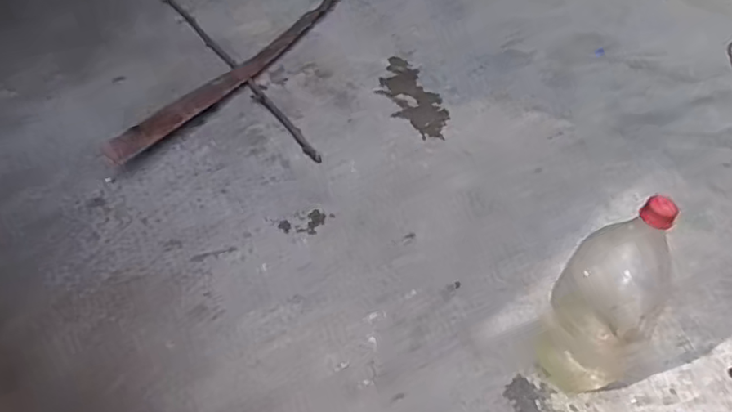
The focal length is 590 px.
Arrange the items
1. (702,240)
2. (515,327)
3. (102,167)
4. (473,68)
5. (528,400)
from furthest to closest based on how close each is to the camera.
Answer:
1. (473,68)
2. (102,167)
3. (702,240)
4. (515,327)
5. (528,400)

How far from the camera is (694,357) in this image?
77.8 cm

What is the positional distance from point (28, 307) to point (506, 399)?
2.092 feet

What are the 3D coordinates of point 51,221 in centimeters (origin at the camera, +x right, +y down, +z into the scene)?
(-48.0, 2.4, 90.8)

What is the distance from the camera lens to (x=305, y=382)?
0.74 meters

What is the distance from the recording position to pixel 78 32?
131.4cm

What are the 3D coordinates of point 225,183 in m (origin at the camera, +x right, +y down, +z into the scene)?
(-0.230, -0.037, 0.965)

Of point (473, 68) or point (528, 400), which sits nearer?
point (528, 400)

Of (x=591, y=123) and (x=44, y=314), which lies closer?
(x=44, y=314)

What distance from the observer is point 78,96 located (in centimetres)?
112.8

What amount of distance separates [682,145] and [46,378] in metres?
1.08

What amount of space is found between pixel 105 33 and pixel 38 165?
43.6 cm

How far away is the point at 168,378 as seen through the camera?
0.74m

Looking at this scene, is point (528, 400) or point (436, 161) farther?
point (436, 161)

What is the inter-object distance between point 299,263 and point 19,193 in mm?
478

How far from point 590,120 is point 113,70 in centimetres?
93.7

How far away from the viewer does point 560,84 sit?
1.16m

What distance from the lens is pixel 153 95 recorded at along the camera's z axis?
1.13 meters

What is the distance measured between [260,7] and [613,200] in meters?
0.90

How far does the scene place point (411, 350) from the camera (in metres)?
0.77

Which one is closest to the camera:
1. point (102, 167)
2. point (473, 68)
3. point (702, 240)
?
point (702, 240)

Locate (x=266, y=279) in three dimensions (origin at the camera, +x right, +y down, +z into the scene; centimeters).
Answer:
(-14.1, 10.5, 84.5)

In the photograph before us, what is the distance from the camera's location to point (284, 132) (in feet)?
3.48
